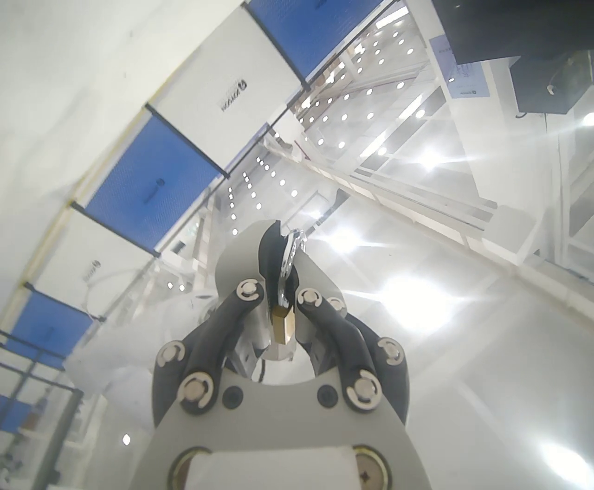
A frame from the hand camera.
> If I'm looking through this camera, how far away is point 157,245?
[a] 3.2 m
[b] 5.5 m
a
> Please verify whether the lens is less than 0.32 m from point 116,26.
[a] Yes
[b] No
a
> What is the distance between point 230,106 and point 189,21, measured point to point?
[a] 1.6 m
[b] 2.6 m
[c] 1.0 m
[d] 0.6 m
b
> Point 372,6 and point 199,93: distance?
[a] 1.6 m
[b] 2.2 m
b
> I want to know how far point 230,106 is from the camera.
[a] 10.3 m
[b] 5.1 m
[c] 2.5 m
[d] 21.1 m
c
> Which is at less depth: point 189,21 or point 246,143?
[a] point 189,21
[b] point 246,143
a
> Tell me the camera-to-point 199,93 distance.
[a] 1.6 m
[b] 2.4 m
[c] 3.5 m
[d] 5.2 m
b
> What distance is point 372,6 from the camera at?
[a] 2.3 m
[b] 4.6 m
a
